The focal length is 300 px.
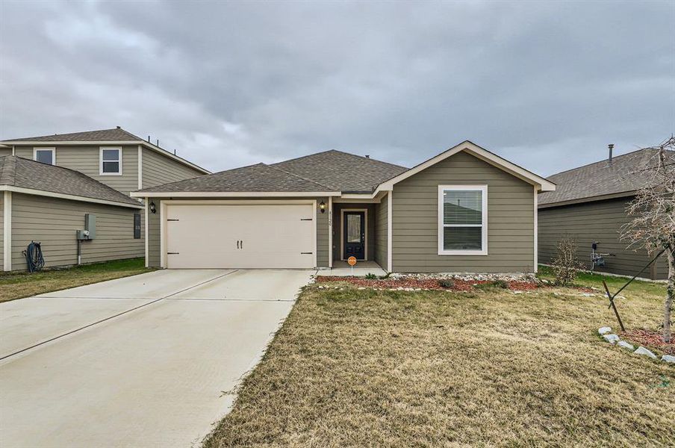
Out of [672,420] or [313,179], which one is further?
[313,179]

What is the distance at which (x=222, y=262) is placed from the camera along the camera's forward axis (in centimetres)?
961

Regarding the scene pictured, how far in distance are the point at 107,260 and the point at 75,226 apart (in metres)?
1.87

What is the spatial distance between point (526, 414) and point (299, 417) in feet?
5.32

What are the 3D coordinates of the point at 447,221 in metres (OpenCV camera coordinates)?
(2.93, -0.07, 7.95)

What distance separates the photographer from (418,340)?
3.53 meters

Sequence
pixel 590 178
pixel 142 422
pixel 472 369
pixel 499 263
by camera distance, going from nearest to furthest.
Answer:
pixel 142 422, pixel 472 369, pixel 499 263, pixel 590 178

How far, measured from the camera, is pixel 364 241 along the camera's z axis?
12016mm

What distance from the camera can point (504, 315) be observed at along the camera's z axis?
4598 millimetres

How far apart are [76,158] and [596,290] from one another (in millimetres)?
19456

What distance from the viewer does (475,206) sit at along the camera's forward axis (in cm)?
794

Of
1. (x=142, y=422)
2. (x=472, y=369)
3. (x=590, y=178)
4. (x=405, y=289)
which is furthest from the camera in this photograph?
(x=590, y=178)

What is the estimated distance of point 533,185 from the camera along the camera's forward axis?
7973 mm

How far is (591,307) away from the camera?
200 inches

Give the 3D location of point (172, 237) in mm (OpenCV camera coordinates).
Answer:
(-5326, 445, 9641)

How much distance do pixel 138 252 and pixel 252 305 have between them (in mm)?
11386

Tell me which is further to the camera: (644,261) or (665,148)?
(644,261)

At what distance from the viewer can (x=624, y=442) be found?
1876 millimetres

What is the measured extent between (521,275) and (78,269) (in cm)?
1326

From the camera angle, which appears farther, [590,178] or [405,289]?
[590,178]

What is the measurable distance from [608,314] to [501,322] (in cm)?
187

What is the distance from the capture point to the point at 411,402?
227 cm

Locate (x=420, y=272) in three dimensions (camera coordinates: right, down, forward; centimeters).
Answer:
(222, 131, 804)
